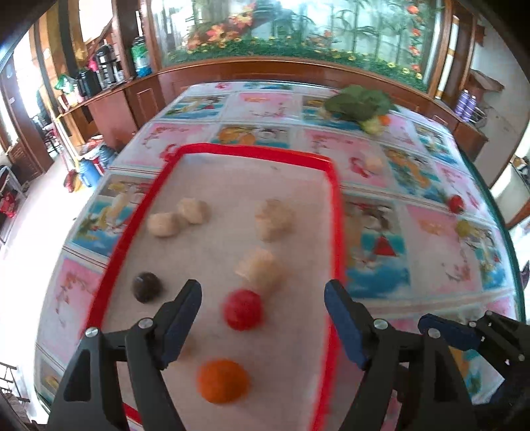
[INFO] the red fruit at [241, 307] z distance from camera (cm): 13.4
[INFO] distance camera to the red-rimmed tray (cm): 22.2
[INFO] the beige chunk at [275, 217] physical width (cm): 3.3
[INFO] the leafy green vegetable at [356, 103] vs the beige chunk at [275, 217] farther: leafy green vegetable
